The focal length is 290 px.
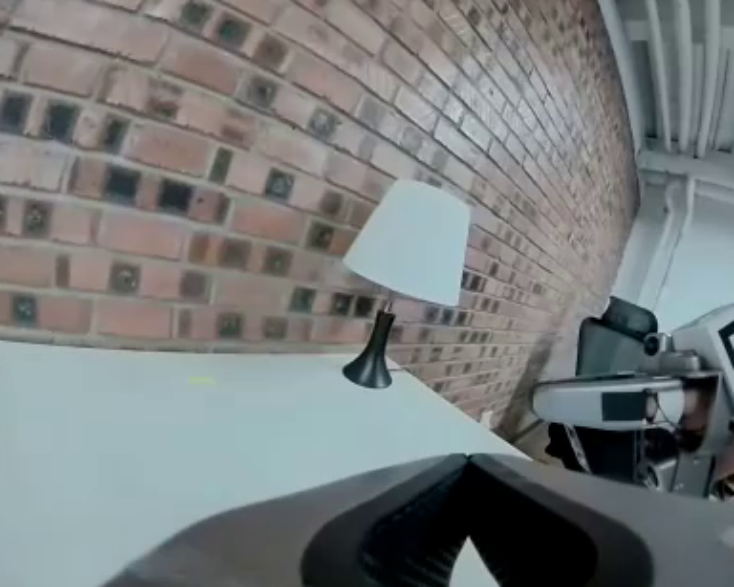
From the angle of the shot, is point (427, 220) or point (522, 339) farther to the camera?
point (522, 339)

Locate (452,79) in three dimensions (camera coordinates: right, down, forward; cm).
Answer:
(16.0, -48.5, 54.7)

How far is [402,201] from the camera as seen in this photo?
443 millimetres

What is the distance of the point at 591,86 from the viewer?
85.5cm

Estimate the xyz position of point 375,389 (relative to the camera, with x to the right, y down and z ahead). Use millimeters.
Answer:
(11, 176, 524)

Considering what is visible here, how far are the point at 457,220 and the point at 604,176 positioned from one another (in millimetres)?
1495

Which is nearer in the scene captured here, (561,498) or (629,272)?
(561,498)

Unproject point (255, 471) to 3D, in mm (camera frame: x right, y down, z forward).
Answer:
(-128, 184, 284)

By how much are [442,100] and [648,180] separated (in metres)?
2.570

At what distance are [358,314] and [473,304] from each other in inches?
16.23

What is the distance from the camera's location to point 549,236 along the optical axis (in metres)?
1.015

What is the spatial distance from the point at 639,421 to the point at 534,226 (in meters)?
0.975

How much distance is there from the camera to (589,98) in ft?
2.859

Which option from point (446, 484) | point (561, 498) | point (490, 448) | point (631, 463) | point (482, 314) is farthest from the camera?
point (482, 314)

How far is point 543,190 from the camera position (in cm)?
88.6

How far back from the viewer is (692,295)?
4.725ft

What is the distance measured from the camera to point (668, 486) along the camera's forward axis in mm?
104

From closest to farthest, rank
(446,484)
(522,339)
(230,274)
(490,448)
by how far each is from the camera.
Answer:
(446,484) < (490,448) < (230,274) < (522,339)

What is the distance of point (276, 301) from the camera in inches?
20.80

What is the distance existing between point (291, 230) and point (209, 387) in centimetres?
27.3

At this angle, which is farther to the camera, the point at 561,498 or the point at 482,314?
the point at 482,314

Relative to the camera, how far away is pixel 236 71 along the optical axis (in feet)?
1.215

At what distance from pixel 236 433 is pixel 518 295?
102.3 cm
